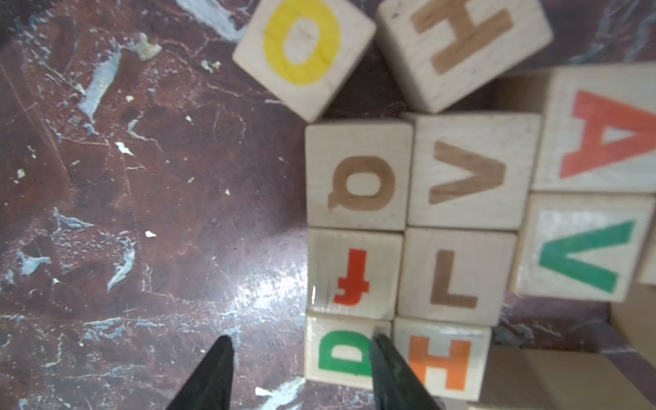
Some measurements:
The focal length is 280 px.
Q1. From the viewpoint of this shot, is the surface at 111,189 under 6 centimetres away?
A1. no

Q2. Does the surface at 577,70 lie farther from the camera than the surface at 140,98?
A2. no

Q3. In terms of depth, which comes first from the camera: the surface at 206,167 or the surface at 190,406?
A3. the surface at 190,406

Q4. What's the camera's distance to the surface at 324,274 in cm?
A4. 9.5 centimetres

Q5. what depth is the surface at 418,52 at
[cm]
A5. 7.1 centimetres

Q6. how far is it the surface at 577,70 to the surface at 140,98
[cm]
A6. 14.6 centimetres

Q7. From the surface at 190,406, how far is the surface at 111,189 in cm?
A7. 10.9 centimetres

